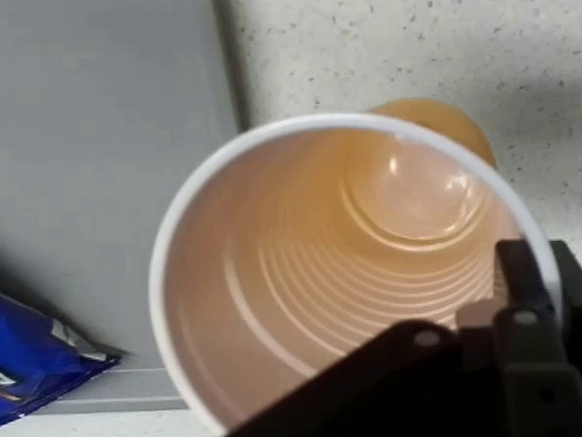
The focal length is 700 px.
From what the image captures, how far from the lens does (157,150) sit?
33.6cm

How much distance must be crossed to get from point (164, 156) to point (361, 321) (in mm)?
166

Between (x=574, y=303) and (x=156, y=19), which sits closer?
(x=574, y=303)

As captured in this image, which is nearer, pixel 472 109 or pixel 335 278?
pixel 335 278

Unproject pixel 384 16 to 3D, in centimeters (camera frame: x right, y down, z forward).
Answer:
(3.8, -8.2, 28.4)

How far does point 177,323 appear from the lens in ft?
0.533

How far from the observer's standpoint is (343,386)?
0.108 m

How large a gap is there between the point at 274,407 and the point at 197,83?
0.741 ft

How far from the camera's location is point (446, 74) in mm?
294

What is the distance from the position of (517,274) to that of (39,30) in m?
0.239

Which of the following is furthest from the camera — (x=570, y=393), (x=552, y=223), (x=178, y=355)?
(x=552, y=223)

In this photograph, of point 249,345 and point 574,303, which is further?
point 249,345

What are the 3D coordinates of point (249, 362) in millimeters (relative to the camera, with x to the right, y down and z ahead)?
(-10, 35, 175)

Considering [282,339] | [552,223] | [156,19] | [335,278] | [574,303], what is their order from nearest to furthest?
1. [574,303]
2. [282,339]
3. [335,278]
4. [156,19]
5. [552,223]

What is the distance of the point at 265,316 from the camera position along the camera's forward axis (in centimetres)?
18.5

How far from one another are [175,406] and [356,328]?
0.275 m

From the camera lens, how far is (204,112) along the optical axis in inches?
12.59

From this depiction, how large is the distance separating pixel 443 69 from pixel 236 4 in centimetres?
8.9

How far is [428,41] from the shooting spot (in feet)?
0.941

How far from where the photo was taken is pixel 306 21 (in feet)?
0.952

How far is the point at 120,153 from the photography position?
0.339 m

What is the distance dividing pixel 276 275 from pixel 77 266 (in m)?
0.219

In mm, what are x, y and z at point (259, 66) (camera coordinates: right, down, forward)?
(-13, -65, 306)
